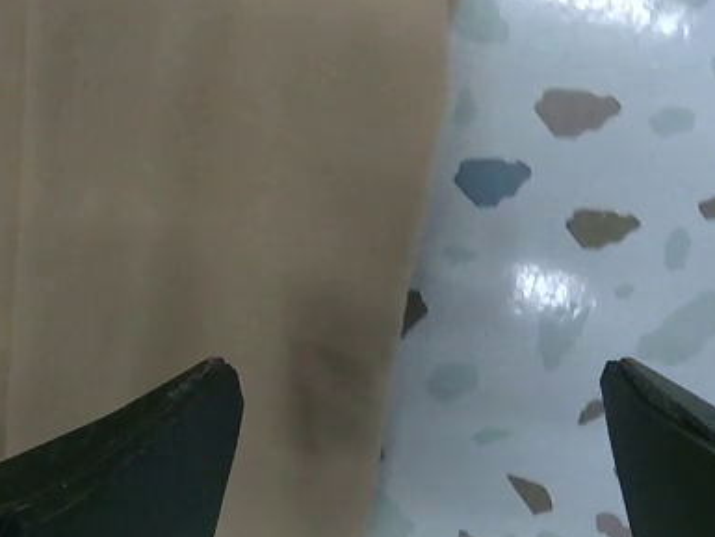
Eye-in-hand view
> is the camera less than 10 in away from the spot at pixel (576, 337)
yes
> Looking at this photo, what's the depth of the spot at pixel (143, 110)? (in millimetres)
169 mm
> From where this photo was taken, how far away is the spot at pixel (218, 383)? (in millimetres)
137 mm
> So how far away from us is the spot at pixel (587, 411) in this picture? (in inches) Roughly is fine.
8 in
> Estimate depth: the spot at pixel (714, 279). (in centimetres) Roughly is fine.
19 cm
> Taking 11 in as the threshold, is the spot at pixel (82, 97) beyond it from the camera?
no
